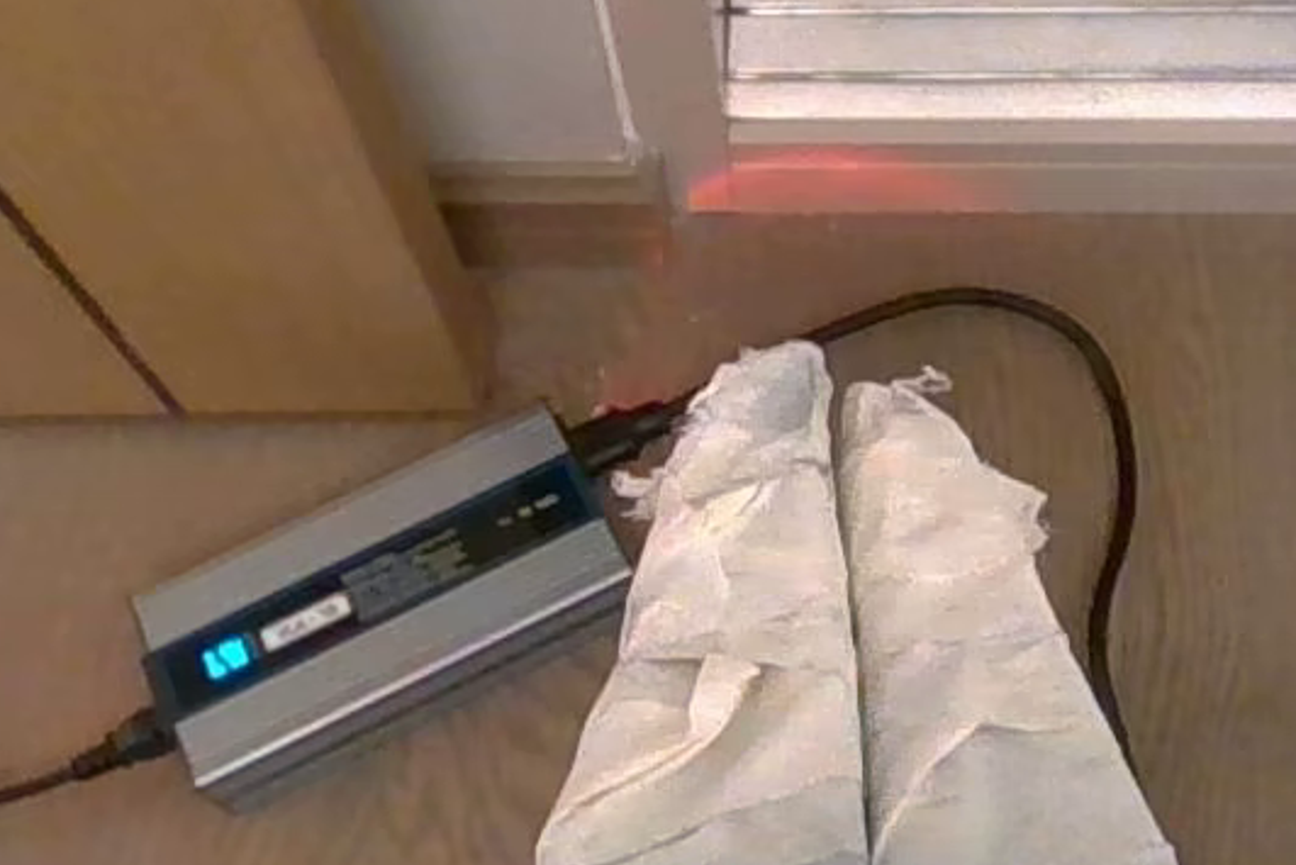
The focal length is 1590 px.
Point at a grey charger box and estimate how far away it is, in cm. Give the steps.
Location: (451, 564)
Opposite edges: (161, 717), (601, 502)
Size in pixels = √((601 - 161)² + (717 - 502)²) = 490 px
True size ≈ 22.8 cm
Depth = focal length · true size / size in pixels = 1590 · 22.8 / 490 = 74.0 cm
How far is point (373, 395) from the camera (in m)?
0.81
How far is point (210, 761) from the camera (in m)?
0.72
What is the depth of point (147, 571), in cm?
83.1
